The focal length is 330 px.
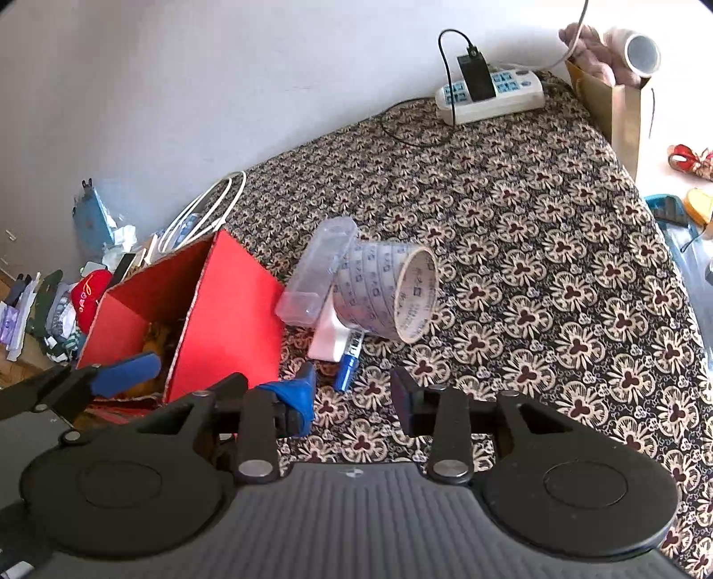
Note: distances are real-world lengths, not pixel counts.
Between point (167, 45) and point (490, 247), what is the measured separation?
0.69 m

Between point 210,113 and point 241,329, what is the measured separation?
537 mm

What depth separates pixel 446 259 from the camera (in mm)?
325

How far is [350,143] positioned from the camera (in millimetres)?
542

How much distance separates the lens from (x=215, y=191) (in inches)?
28.15

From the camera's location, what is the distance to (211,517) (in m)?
0.04

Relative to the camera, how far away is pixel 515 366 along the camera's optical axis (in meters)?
0.24

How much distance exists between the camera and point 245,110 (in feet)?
1.91

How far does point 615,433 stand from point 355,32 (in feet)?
2.08

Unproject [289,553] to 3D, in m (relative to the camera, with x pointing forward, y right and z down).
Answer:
(0.036, -0.009, 0.038)

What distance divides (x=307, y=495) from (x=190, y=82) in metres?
0.74

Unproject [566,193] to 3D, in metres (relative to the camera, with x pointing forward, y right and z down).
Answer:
(0.291, 0.224, -0.103)

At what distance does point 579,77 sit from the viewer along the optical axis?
0.31 m

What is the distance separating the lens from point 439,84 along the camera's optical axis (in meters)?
0.50

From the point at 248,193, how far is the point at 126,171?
443mm

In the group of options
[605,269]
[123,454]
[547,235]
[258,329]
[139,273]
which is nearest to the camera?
[123,454]

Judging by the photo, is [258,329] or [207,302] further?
[258,329]

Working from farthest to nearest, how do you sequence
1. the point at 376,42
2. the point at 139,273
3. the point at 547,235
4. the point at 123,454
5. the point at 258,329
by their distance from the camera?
the point at 376,42 > the point at 139,273 > the point at 258,329 > the point at 547,235 > the point at 123,454

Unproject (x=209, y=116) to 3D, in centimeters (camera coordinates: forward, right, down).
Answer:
(59.3, -31.3, -37.3)

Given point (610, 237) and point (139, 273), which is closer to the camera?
point (610, 237)

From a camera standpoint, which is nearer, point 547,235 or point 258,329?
point 547,235

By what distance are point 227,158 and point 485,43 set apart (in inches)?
23.36

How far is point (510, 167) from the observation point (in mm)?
344
